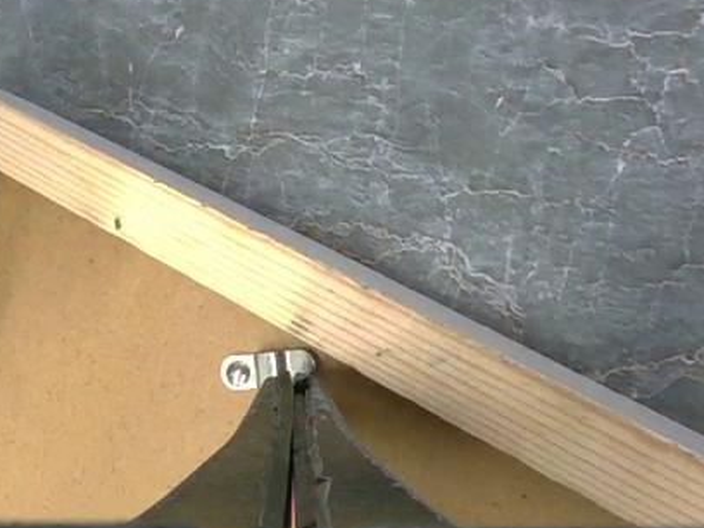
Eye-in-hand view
What depth would a depth sensor at the camera report for the spot at x=216, y=508? A rough figure will do.
Answer:
3 inches
From where this photo was taken, how far away is the spot at x=477, y=458? A rough figure will do.
Answer:
6 inches
Which is farther away in this picture, the spot at x=504, y=97 or the spot at x=594, y=440?
Answer:
the spot at x=504, y=97
Not the pixel distance, the real one: how far is the spot at x=477, y=458 from the spot at x=504, y=97? A rough figure will do.
Answer:
3 inches
please estimate depth for the spot at x=268, y=126
A rough figure will do.
Answer:
7 inches
